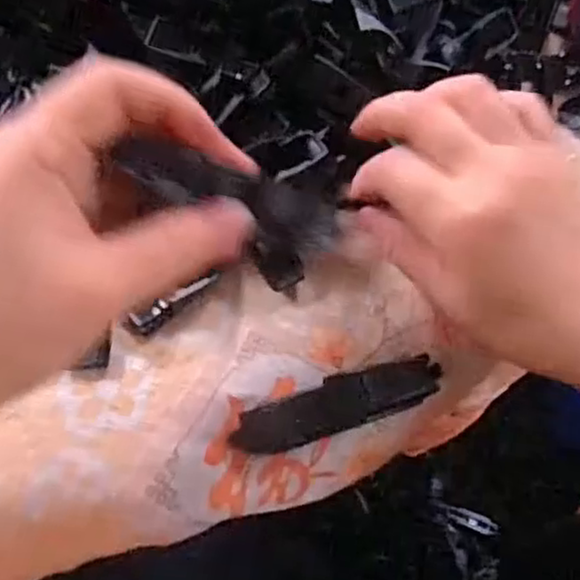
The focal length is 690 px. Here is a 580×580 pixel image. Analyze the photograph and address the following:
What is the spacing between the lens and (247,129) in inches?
11.67

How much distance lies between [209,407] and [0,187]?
123 millimetres

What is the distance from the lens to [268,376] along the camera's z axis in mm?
288

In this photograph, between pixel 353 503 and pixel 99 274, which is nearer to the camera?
pixel 99 274

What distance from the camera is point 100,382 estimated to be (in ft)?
0.950

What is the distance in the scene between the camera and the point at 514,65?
0.322 metres

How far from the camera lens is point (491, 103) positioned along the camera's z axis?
24.2 cm

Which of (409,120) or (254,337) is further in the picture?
(254,337)

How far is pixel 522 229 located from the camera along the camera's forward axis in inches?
9.15

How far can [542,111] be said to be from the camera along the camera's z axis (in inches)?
9.93

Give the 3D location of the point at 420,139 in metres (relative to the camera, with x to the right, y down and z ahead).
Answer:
(0.049, -0.056, 0.247)

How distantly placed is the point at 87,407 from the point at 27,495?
0.113 ft

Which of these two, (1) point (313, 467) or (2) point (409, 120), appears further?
(1) point (313, 467)

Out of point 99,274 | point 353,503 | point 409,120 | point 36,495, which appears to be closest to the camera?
point 99,274

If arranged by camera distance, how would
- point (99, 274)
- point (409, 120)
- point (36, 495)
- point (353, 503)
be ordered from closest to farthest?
point (99, 274) < point (409, 120) < point (36, 495) < point (353, 503)

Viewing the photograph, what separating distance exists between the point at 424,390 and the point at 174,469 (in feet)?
0.323

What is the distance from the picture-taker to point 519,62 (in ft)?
1.059

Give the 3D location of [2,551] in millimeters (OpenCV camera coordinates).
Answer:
(-98, 89, 273)

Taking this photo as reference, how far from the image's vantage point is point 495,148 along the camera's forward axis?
23.7cm

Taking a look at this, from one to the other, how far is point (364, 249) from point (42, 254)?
0.458 feet

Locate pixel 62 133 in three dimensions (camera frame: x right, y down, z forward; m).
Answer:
(-0.064, -0.046, 0.203)

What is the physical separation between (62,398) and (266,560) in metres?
0.731

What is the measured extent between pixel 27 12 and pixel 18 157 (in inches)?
5.56
